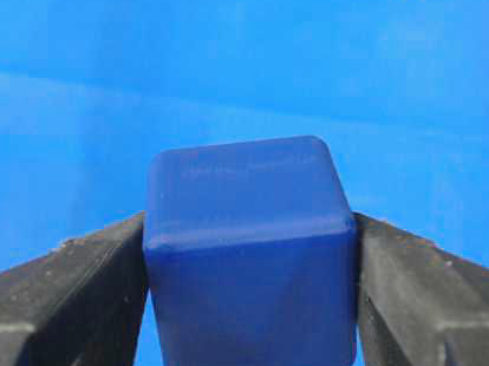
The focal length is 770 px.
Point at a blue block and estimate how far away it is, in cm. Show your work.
Pixel: (249, 263)
Endpoints: (148, 273), (356, 249)
Size in pixels = sqrt((356 - 148)^2 + (273 - 249)^2) = 209 px
Actual size ≈ 3.7 cm
Depth = focal length * actual size / size in pixels = 770 * 3.7 / 209 = 13.6 cm
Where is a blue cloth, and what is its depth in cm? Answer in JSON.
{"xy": [18, 121], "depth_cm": 51.5}
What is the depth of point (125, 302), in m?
0.128
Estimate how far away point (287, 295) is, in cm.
13.7
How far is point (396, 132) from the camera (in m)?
0.535
